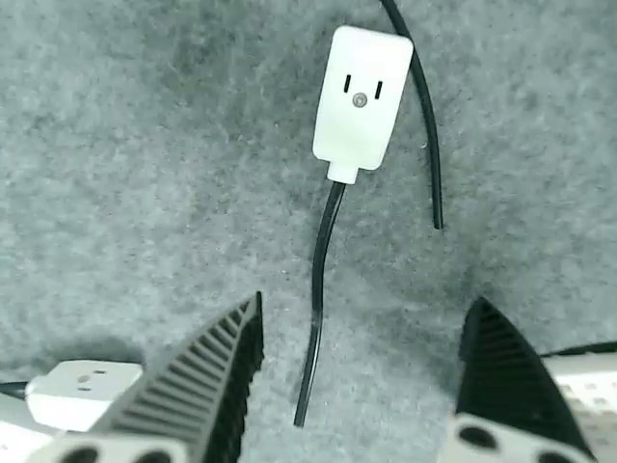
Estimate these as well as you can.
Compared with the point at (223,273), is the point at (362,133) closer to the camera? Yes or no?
Yes

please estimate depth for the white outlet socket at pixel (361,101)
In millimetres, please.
~166 millimeters

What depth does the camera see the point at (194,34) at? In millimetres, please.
~184 millimeters

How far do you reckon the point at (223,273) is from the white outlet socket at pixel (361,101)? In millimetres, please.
~105 millimeters

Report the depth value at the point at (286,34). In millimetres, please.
~181 millimeters

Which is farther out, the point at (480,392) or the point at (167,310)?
The point at (167,310)

